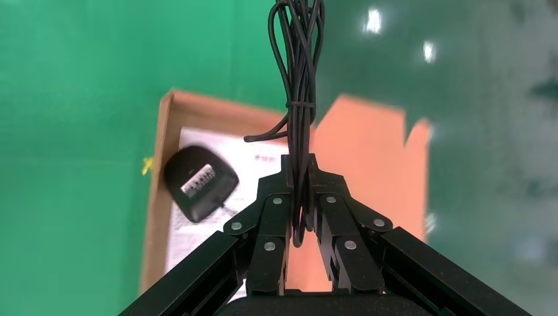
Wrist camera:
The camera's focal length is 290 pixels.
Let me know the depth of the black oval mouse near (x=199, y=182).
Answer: It's roughly 30.1 cm from the lens.
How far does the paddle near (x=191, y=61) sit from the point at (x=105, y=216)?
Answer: I can't spot any paddle.
